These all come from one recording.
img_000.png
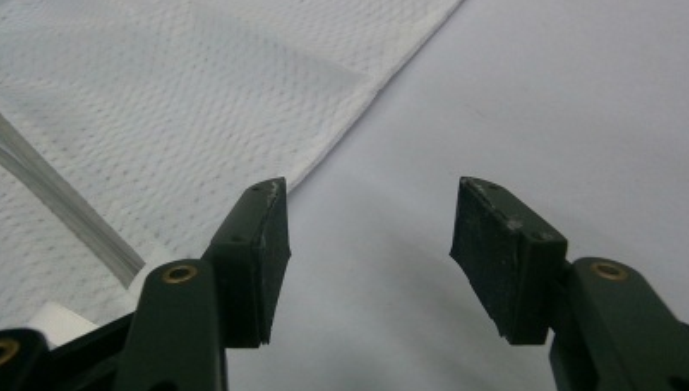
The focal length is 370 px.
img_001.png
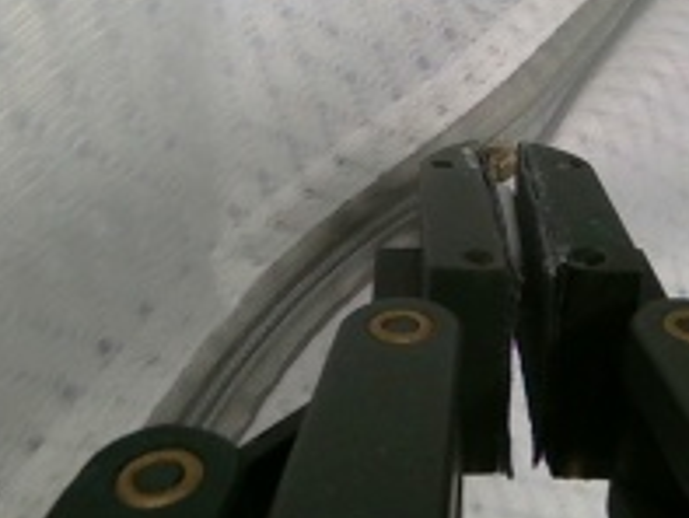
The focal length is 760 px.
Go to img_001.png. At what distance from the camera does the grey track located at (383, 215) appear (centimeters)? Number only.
12.1
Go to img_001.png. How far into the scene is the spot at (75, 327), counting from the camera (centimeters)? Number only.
11.1
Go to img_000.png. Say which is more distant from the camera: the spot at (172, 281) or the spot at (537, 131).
spot at (537, 131)
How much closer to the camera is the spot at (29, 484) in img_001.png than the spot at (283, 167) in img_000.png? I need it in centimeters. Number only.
6.6
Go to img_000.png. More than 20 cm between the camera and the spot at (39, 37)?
yes
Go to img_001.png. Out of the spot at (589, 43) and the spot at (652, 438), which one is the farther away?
spot at (589, 43)
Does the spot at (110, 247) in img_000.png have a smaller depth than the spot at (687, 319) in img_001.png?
no
